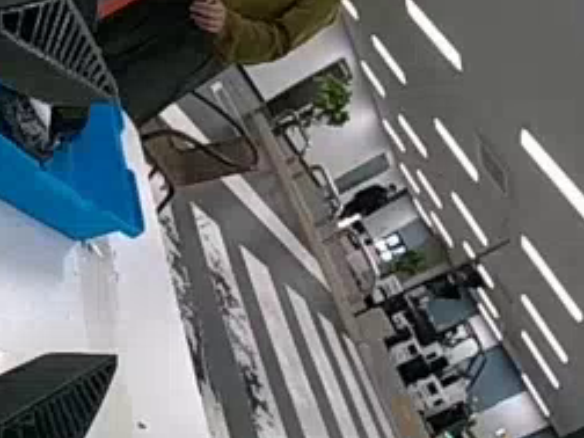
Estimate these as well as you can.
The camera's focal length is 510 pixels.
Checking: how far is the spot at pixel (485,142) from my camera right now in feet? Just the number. 19.9
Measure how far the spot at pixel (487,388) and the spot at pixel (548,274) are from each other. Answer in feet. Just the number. 12.0
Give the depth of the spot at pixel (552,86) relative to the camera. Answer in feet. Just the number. 12.5
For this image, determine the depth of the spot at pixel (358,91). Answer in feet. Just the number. 26.1
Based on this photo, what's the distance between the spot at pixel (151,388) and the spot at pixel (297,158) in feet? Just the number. 25.3
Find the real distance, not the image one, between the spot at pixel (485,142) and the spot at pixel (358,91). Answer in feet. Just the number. 8.3
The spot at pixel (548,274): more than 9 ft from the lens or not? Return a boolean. true
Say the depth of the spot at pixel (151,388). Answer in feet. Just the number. 1.9
